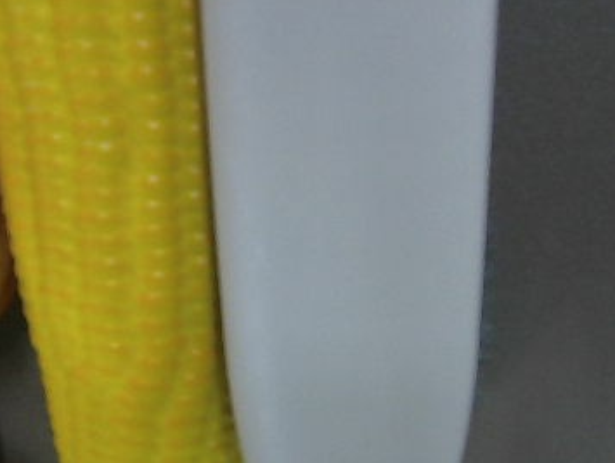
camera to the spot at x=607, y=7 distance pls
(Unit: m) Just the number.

0.151

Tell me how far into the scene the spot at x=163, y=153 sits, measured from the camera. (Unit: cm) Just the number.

11.5

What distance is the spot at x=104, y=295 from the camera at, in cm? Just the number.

12.2

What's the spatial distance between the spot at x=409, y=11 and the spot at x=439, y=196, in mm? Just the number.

22

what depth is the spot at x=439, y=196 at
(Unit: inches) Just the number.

4.0

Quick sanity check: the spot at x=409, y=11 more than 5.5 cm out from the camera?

Yep

